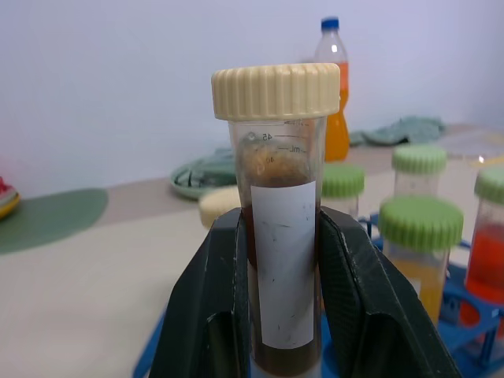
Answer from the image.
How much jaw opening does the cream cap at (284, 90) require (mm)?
Maybe 12 millimetres.
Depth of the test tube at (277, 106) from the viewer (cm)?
Close to 7 centimetres.
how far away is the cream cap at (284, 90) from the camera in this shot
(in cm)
7 centimetres.
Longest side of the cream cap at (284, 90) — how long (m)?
0.03 metres end to end.
